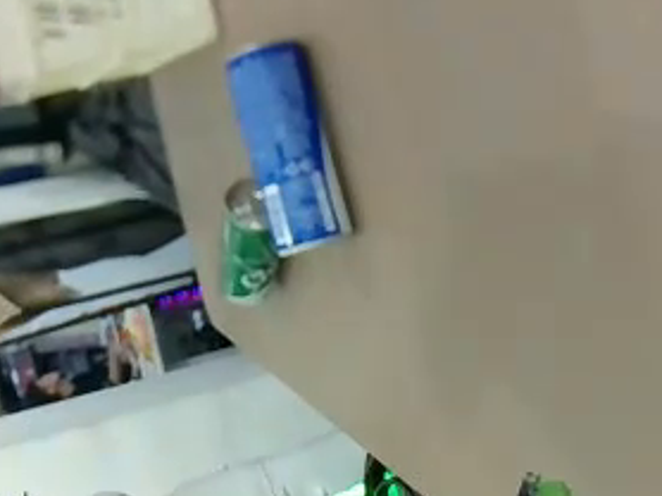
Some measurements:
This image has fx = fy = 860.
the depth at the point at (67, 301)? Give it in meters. about 1.87 meters
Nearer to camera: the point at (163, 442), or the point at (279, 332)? the point at (279, 332)
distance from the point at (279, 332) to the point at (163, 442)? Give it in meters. about 1.12 meters
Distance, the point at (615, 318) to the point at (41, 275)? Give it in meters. about 1.64 meters
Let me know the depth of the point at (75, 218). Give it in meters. about 1.71 meters
